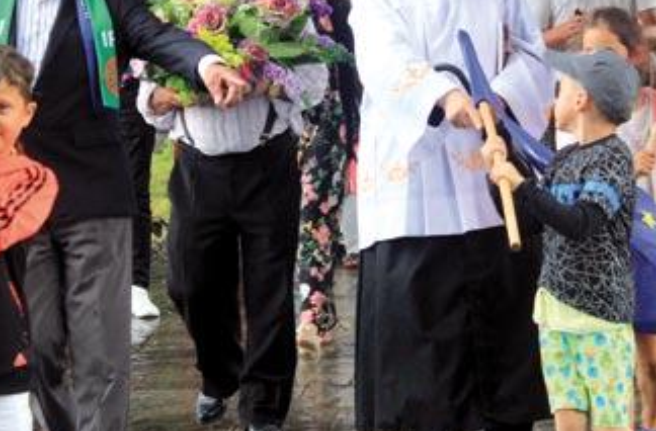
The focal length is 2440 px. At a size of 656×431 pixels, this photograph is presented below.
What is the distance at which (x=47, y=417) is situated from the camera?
343 inches

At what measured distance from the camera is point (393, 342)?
27.9 ft

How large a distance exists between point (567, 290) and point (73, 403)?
87.0 inches

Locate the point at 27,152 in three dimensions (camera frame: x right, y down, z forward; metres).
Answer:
(-1.01, -0.21, 8.21)

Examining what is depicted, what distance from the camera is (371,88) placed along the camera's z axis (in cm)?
838

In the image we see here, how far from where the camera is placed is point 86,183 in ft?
27.1

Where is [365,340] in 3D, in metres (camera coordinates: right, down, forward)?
(0.13, 0.44, 8.61)

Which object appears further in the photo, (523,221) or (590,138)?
(523,221)

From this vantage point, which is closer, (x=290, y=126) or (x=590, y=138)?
(x=590, y=138)

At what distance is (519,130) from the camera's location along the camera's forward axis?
7864mm

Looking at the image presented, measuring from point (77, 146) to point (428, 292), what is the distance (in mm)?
1309

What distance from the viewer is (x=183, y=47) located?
826cm

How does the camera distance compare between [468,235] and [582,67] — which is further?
[468,235]

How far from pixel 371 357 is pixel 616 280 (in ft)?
5.42

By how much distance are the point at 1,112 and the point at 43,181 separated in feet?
0.72

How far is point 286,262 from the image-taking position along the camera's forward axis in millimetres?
9466

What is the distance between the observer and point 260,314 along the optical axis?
9.44 metres

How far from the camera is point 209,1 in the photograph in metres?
9.49

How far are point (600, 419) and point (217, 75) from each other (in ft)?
5.98

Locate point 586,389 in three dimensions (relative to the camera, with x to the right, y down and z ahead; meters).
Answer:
(0.74, 0.50, 7.02)

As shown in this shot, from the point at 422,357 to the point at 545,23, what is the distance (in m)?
2.30
